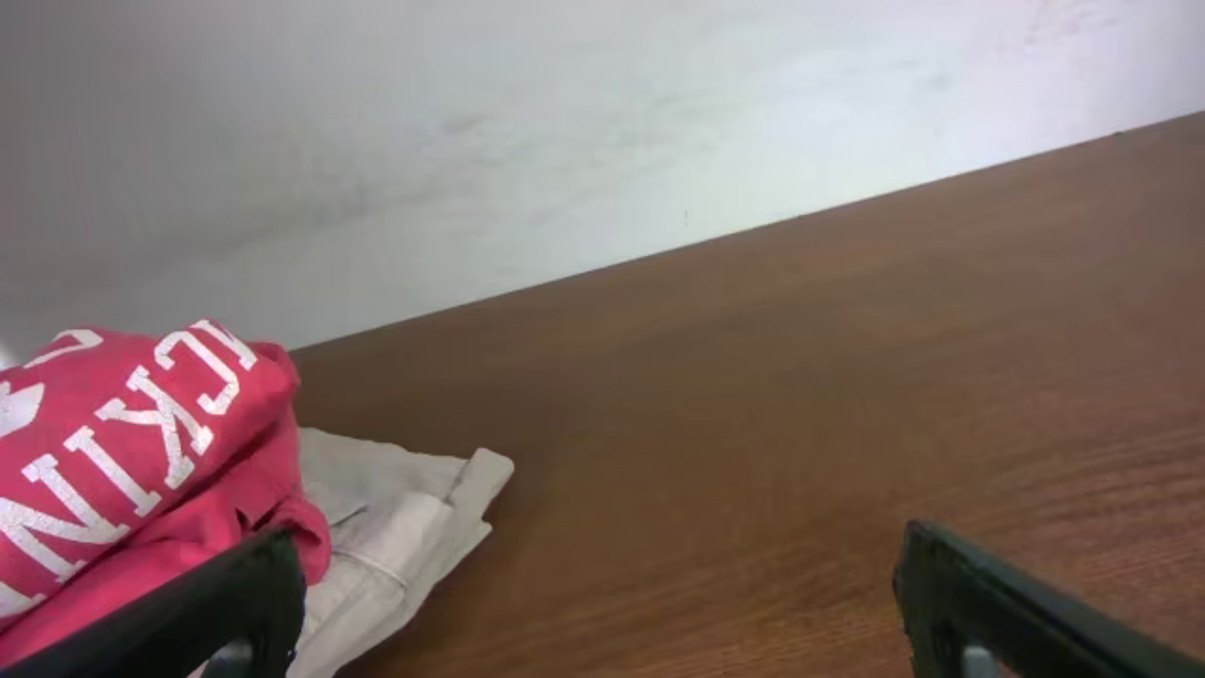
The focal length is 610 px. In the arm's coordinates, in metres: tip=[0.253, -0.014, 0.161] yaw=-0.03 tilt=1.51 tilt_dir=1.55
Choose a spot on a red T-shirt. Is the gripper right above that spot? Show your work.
Red T-shirt: pixel (130, 462)
Spot straight below the gripper: below the picture
Offset right in the picture ≈ -0.167 m
Offset up in the picture ≈ 0.089 m
Picture right, in the arm's axes = (cos(yaw), sin(yaw)) = (cos(-0.03), sin(-0.03)) = (1.000, -0.030)
Picture up, in the arm's axes = (-sin(yaw), cos(yaw)) = (0.030, 1.000)
Move = offset right · picture right + offset up · picture up = -0.167 · (1.000, -0.030) + 0.089 · (0.030, 1.000) = (-0.164, 0.094) m
Target = tip + move = (0.253, -0.014) + (-0.164, 0.094) = (0.089, 0.080) m
Distance to move = √((-0.164)² + 0.094²) = 0.189 m
Lined up (within 0.02 m)? 0.189 ≥ 0.02, so no
